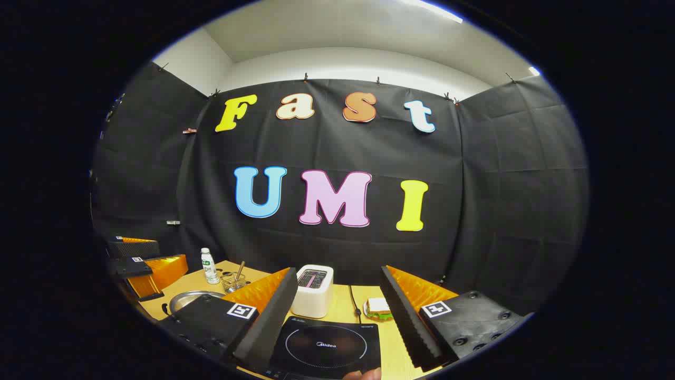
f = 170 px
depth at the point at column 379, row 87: 980 millimeters
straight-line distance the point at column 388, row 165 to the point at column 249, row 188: 798 millimeters
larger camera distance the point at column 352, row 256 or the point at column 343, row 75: the point at column 343, row 75
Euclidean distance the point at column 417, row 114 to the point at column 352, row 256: 1092 millimeters
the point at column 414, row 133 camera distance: 921 millimeters
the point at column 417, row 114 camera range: 935 millimeters
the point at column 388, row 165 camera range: 911 millimeters
